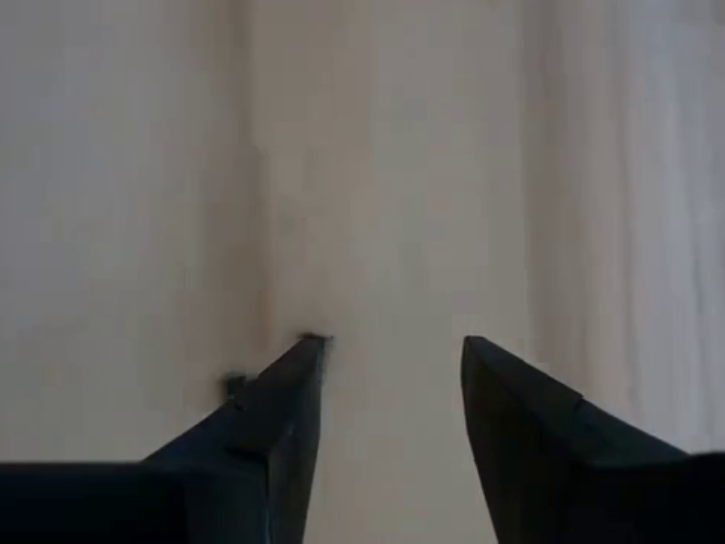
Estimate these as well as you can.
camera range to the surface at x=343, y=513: 186 mm
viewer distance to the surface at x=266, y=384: 80 mm
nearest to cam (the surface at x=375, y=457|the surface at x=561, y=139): the surface at x=375, y=457
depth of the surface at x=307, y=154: 186 mm
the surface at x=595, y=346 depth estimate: 222 mm
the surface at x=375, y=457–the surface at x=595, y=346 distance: 110 mm
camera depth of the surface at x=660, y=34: 237 mm
